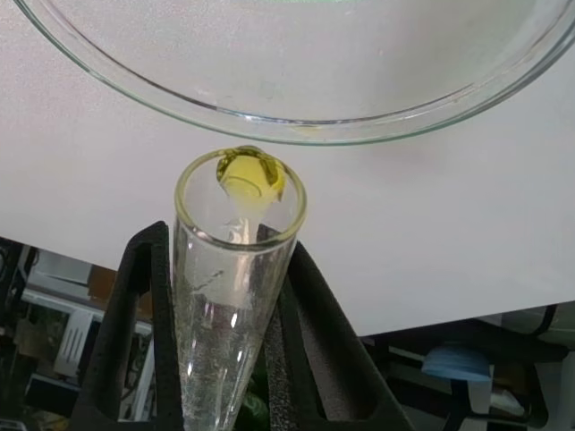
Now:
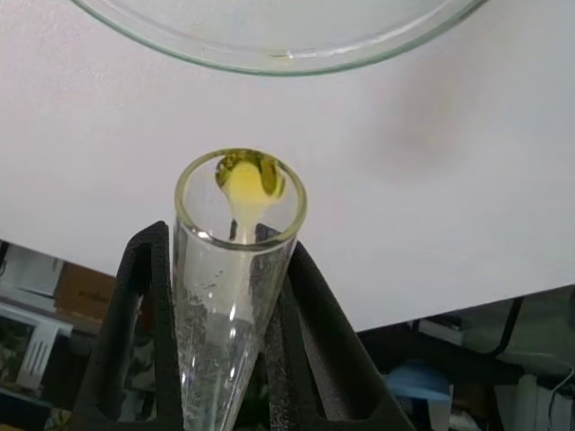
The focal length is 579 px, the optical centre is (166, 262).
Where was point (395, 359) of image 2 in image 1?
[432, 341]
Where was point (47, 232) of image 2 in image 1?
[82, 242]
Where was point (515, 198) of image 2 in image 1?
[550, 220]
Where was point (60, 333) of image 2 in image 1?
[94, 320]
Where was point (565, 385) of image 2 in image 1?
out of view
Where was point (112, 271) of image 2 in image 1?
hidden
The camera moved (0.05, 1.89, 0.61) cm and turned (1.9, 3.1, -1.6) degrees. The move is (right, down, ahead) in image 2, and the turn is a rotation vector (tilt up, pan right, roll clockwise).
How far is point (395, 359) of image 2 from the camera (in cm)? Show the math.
Same point in image 1: (432, 341)
Lens distortion: small
With the camera's turn undone = (432, 341) rotated by (-1.9, -3.1, 1.6) degrees = (394, 365)
Shift in y = 365 - 359 = 6 px, too small to triangulate
Estimated depth ≈ 189.4 cm
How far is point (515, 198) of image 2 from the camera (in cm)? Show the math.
Same point in image 1: (550, 220)
Lens distortion: small
With the camera's turn undone = (550, 220) rotated by (-1.9, -3.1, 1.6) degrees = (507, 250)
Shift in y = 250 - 198 = 52 px
Pixels from centre = 250 - 262 = -12 px
Depth = (focal length * move down - pixels from centre * move ahead) / shift = (579 * 1.89 - (-12) * 0.61) / 52 = (1094.31 - (-7.32)) / 52 = 1101.63 / 52 = 21.2 cm
